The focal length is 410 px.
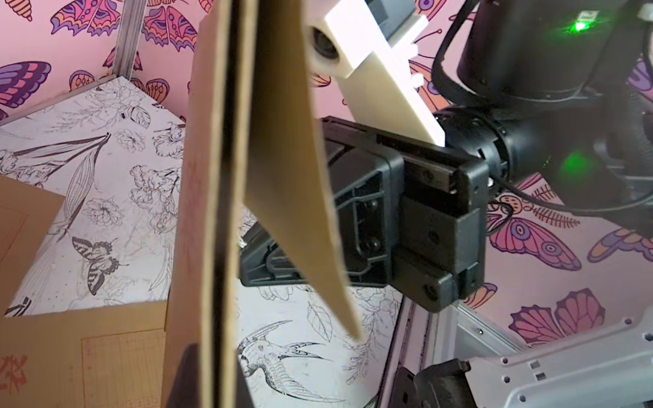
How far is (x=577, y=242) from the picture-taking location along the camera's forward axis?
2.483 feet

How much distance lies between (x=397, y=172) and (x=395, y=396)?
20.28 inches

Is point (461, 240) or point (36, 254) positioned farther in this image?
point (36, 254)

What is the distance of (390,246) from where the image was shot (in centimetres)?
22.6

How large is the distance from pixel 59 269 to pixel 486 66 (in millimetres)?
532

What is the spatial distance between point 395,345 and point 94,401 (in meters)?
0.452

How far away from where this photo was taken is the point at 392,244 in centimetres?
22.7

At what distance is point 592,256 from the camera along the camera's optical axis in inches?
29.98

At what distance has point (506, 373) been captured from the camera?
0.520 meters

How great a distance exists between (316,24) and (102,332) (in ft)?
1.547

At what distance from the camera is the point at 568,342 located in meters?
0.513

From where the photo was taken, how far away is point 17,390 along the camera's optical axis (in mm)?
398

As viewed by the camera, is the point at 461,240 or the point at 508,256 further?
the point at 508,256

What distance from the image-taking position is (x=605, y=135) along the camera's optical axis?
0.272m

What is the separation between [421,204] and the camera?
21.4cm

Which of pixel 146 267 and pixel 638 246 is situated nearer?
pixel 146 267

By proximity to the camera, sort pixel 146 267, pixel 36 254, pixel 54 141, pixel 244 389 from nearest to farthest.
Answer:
pixel 244 389
pixel 36 254
pixel 146 267
pixel 54 141

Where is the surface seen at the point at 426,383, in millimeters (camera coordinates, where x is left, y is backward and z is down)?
(-104, -556, 189)

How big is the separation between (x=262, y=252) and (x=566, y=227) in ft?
2.182

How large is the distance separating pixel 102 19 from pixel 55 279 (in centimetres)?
49.9

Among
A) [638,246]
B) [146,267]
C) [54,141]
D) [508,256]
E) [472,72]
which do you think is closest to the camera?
[472,72]

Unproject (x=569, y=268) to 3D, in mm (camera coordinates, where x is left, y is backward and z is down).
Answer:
(-354, -780, 82)

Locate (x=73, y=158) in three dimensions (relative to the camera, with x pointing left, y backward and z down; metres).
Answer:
(0.426, -0.610, -0.066)
